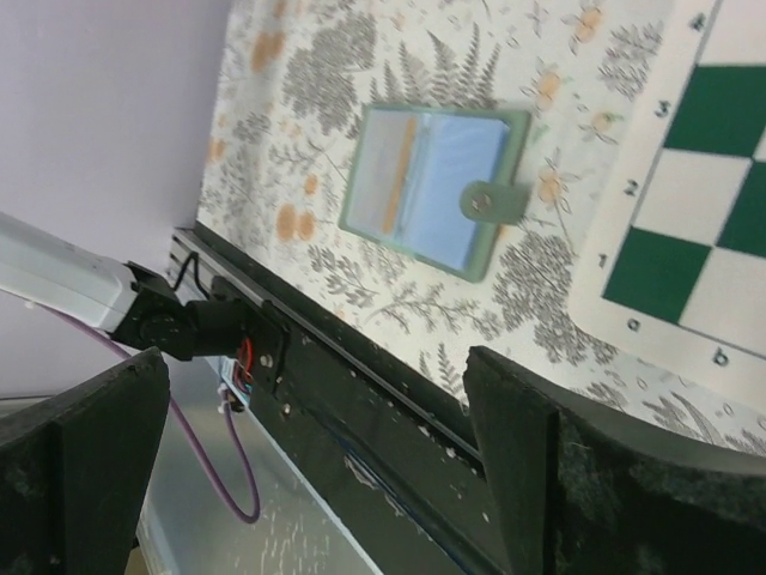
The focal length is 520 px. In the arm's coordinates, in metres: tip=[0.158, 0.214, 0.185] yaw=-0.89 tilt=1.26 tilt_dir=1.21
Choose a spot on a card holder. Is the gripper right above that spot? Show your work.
Card holder: pixel (429, 186)
Going straight down, the gripper lands at: (635, 349)
Error right in the picture ≈ -0.123 m
Error up in the picture ≈ 0.109 m
Picture right, in the arm's axes = (cos(yaw), sin(yaw)) = (cos(-0.89), sin(-0.89)) = (0.629, -0.777)
Picture up, in the arm's axes = (-sin(yaw), cos(yaw)) = (0.777, 0.629)
Move = error right × picture right + error up × picture up = -0.123 × (0.629, -0.777) + 0.109 × (0.777, 0.629) = (0.007, 0.164) m
New position = tip + move = (0.158, 0.214) + (0.007, 0.164) = (0.165, 0.378) m
Distance to move = √(0.007² + 0.164²) = 0.164 m
Lined up (within 0.02 m)? 0.164 ≥ 0.02, so no
